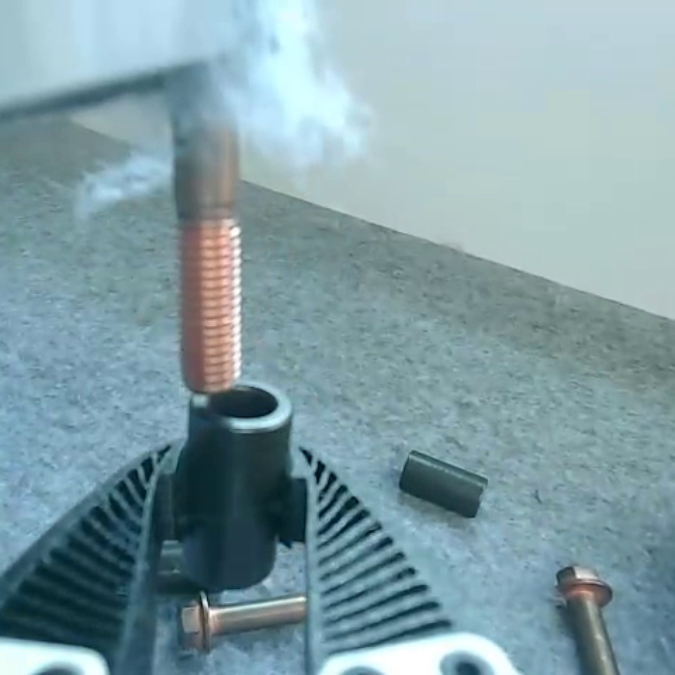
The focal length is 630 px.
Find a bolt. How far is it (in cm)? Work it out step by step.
Pixel: (200, 619)
Edges: (177, 621), (286, 624)
Size in pixels = sqrt((286 - 177)**2 + (624 - 621)**2) = 109 px
Real size ~ 3.8 cm
Distance from the camera = focal length * real size / size in pixels = 630 * 3.8 / 109 = 22.0 cm
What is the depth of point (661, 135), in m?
0.38
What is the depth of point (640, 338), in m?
0.40
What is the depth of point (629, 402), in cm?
34.6
